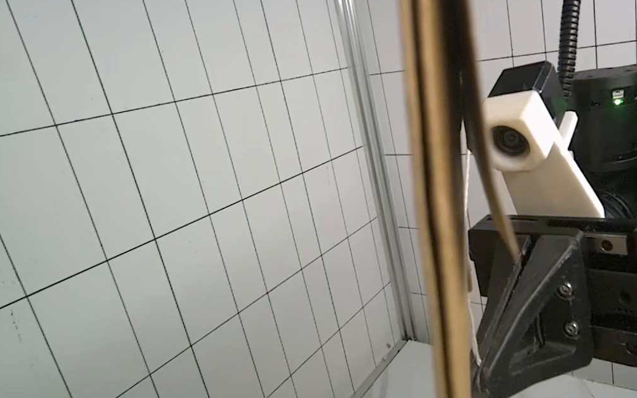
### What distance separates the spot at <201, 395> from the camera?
approx. 719 mm

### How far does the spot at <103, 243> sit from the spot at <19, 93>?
approx. 175 mm

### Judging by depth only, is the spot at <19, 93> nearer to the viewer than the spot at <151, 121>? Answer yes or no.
yes

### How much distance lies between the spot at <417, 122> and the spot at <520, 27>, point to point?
approx. 718 mm

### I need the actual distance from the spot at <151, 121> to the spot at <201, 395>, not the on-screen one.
approx. 376 mm

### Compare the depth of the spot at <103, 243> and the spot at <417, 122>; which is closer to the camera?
the spot at <417, 122>

